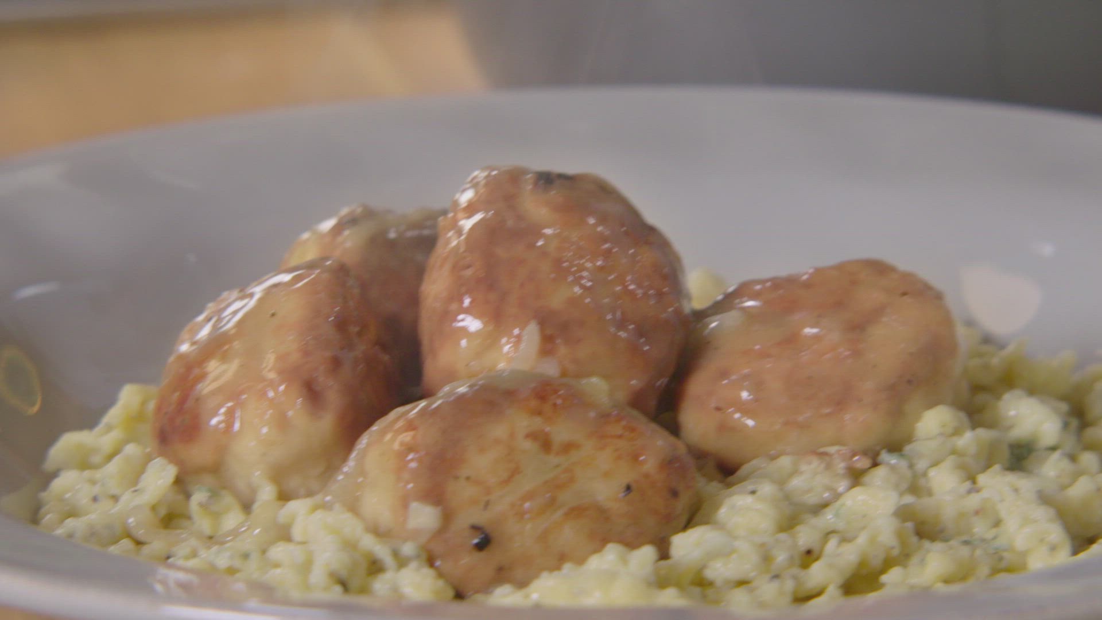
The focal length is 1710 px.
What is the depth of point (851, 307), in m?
0.30
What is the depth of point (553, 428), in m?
0.26
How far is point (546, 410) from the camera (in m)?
0.27
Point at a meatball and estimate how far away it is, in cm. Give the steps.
Location: (519, 477)
Edge pixels: (334, 480), (694, 473)
Apparent size = √((694 - 334)² + (480 - 473)²) = 360 px
Physical size ≈ 5.5 cm
Distance = focal length · physical size / apparent size = 1710 · 5.5 / 360 = 26.1 cm
